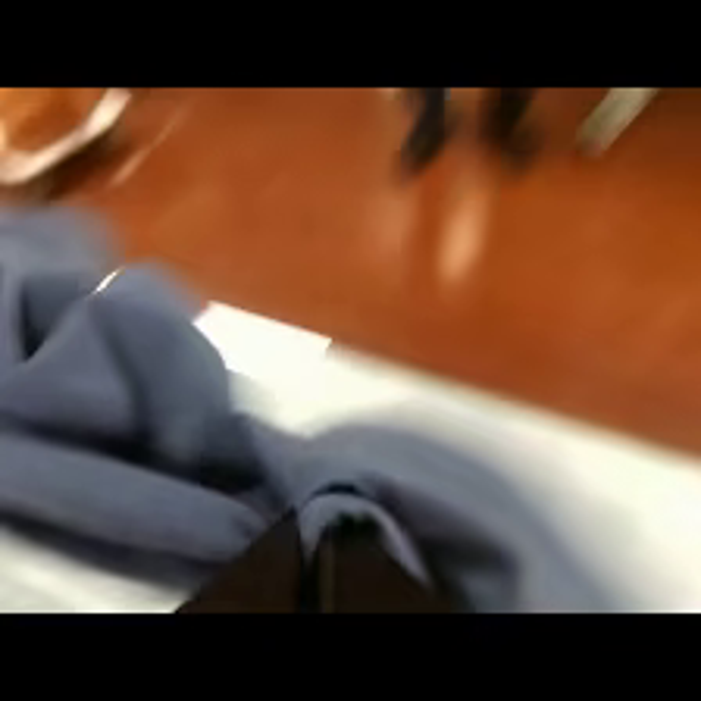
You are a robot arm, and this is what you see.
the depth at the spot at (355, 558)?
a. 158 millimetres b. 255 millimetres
a.
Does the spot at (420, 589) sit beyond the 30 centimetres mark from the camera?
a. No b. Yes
a.
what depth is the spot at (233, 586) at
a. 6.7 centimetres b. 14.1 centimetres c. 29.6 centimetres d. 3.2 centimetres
b.
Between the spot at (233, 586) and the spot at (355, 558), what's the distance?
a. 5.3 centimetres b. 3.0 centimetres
b.
